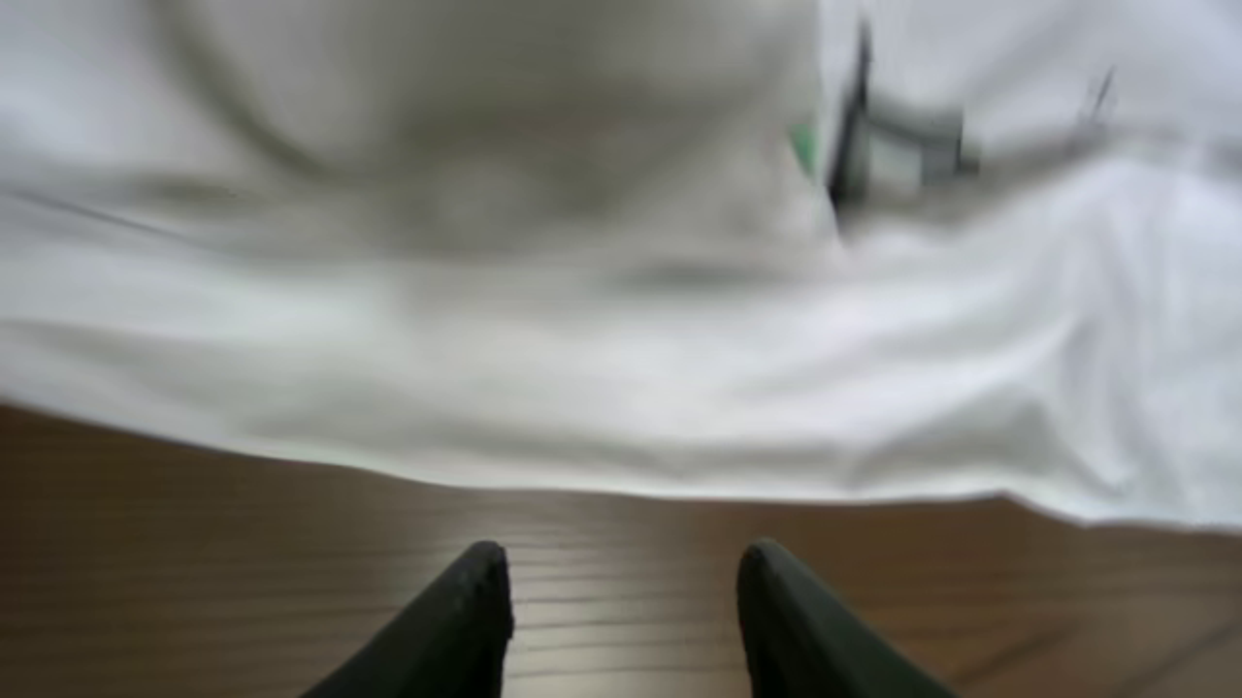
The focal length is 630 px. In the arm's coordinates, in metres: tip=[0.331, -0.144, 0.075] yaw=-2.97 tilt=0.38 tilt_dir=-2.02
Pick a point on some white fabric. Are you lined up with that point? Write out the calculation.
White fabric: pixel (536, 293)
Where the gripper would land: (552, 425)
Gap right in the image ≈ -0.004 m
Gap up in the image ≈ 0.037 m
Image right, in the arm's axes = (cos(yaw), sin(yaw)) = (cos(-2.97), sin(-2.97)) = (-0.985, -0.171)
Image up, in the arm's axes = (-sin(yaw), cos(yaw)) = (0.171, -0.985)
Move = gap right · image right + gap up · image up = -0.004 · (-0.985, -0.171) + 0.037 · (0.171, -0.985) = (0.010, -0.036) m
Goal = tip + move = (0.331, -0.144) + (0.010, -0.036) = (0.341, -0.180) m
Distance to move = √(0.010² + (-0.036)²) = 0.037 m
Lined up (within 0.02 m)? 0.037 ≥ 0.02, so no
